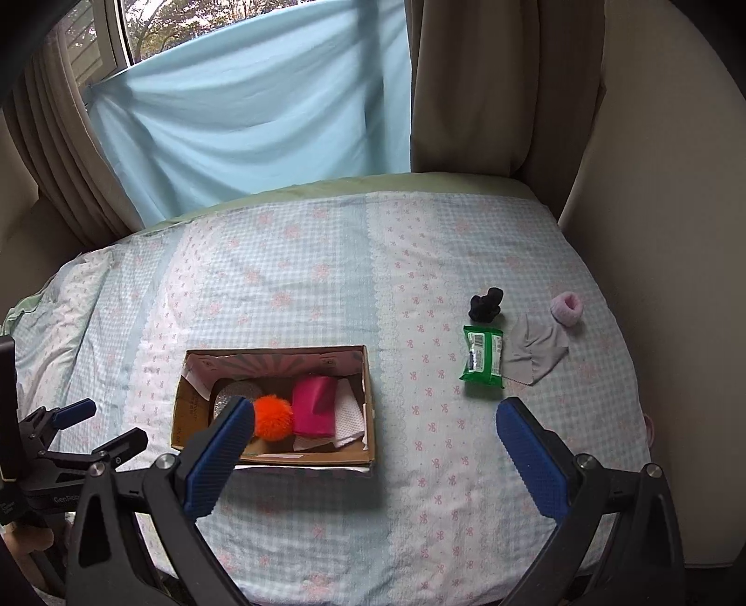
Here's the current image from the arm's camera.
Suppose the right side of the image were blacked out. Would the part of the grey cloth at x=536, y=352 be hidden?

yes

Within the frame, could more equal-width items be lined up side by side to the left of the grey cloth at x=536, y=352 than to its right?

yes

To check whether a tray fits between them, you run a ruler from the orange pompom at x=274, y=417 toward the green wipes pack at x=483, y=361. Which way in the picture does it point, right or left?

right

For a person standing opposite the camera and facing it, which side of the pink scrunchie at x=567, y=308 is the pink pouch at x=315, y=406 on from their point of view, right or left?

right

